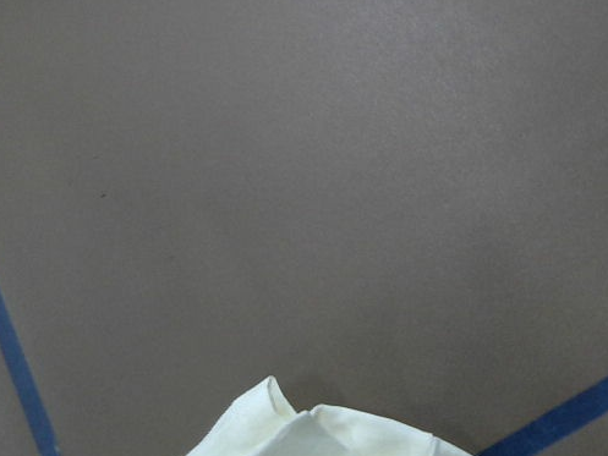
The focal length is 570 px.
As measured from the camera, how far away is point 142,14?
297 millimetres

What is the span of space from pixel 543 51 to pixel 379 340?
13.9 centimetres

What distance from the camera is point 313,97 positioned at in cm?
25.9

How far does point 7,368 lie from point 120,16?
186 millimetres

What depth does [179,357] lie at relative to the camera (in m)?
0.25

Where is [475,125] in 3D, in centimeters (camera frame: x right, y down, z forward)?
(7.2, -4.3, 23.5)

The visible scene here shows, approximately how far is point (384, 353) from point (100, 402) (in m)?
0.13

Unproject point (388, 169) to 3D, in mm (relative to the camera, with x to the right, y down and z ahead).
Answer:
(36, -25, 242)

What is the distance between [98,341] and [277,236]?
0.10m

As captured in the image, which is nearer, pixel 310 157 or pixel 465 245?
pixel 465 245

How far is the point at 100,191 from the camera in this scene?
0.28m

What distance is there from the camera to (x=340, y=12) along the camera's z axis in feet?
0.87

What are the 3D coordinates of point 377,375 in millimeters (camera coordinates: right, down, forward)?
(29, 59, 224)

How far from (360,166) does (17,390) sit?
19.0 centimetres

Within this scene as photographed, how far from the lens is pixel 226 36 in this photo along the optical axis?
0.28 m

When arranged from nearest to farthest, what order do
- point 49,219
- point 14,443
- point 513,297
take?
point 513,297
point 14,443
point 49,219

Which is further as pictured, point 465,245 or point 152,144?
point 152,144

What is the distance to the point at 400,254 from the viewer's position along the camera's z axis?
0.762 feet

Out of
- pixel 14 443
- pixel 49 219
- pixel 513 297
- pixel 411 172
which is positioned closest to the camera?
pixel 513 297

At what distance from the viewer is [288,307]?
0.790 ft

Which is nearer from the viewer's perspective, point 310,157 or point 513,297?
point 513,297

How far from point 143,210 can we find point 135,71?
75mm

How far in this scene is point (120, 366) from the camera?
25.7 centimetres
